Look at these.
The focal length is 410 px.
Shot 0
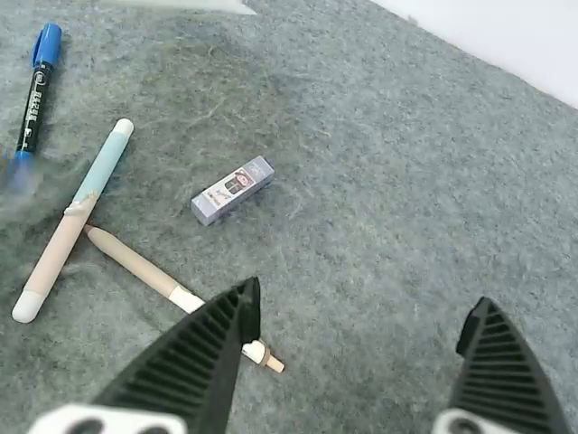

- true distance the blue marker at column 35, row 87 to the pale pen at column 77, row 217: 10.7 centimeters.
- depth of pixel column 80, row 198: 24.9 centimeters.
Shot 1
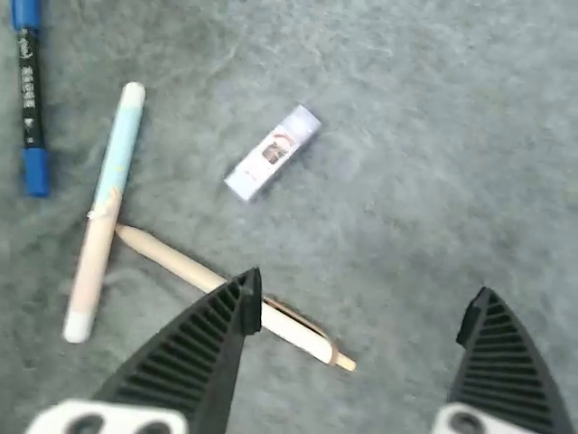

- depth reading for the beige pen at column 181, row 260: 21.7 centimeters.
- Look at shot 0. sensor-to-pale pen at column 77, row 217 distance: 24.3 centimeters.
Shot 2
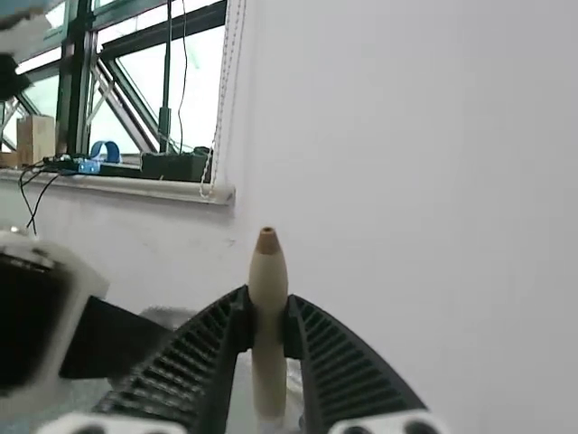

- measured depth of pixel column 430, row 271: 47.4 centimeters.
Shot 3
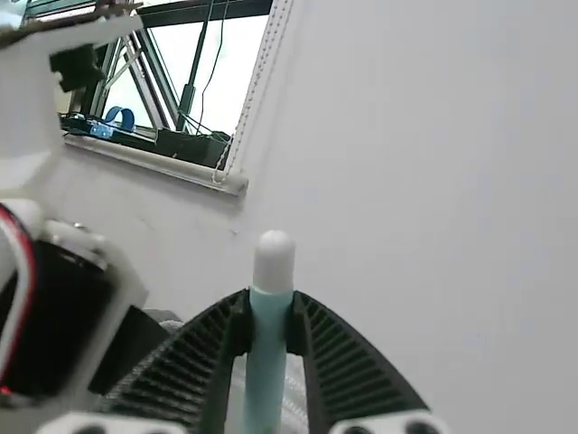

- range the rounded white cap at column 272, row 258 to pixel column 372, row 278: 40.5 centimeters.
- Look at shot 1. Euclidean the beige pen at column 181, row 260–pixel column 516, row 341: 16.5 centimeters.
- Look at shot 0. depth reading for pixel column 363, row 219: 29.4 centimeters.
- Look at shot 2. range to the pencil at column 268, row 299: 12.2 centimeters.
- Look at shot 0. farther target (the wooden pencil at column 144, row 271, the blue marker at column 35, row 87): The blue marker.
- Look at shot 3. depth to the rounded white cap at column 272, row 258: 12.0 centimeters.
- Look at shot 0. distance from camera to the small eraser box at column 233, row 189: 27.4 centimeters.
